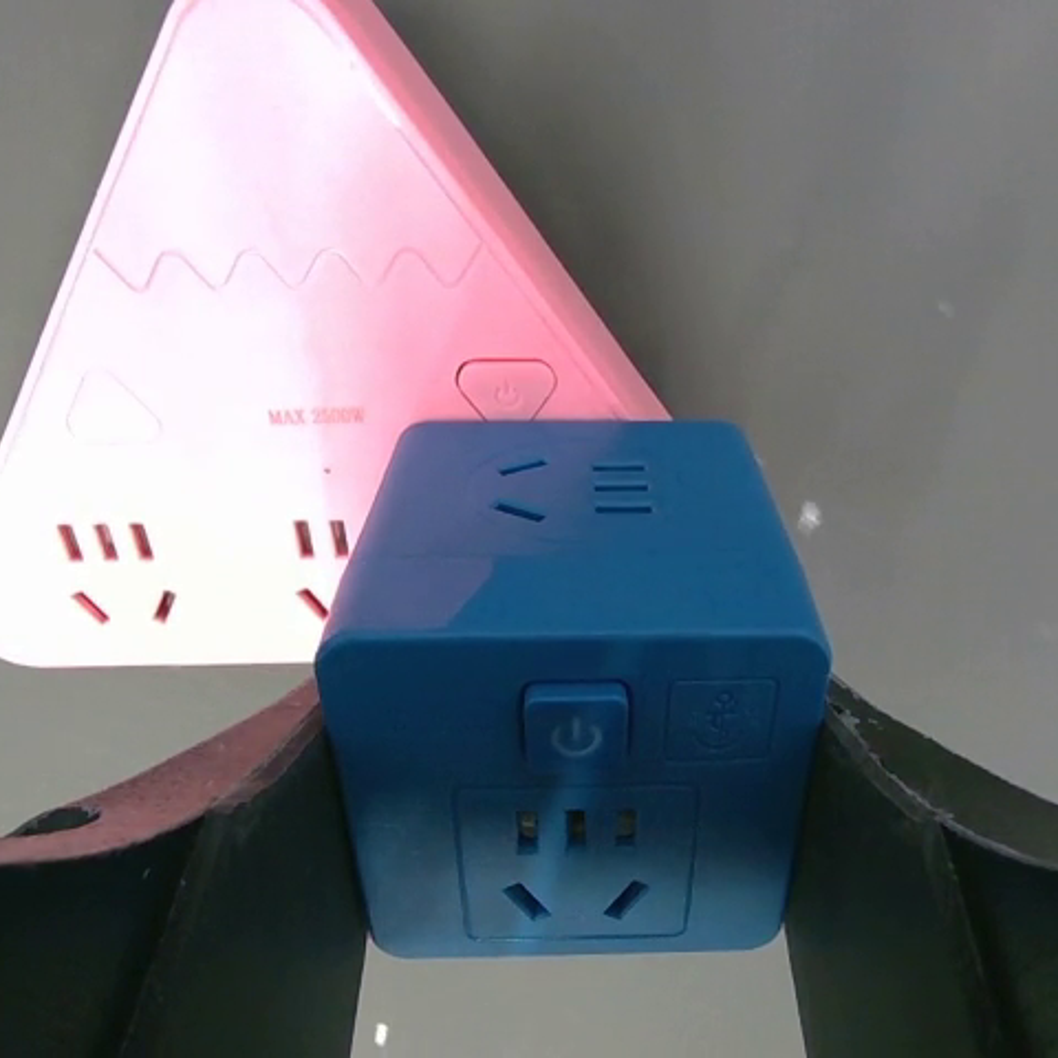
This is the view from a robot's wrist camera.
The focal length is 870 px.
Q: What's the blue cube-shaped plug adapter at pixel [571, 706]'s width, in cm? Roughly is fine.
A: 6 cm
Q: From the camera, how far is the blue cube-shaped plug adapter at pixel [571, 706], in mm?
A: 97 mm
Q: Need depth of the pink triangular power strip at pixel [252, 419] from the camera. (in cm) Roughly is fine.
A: 14 cm
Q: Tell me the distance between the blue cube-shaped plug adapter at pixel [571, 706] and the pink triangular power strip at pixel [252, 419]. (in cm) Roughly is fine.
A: 8 cm
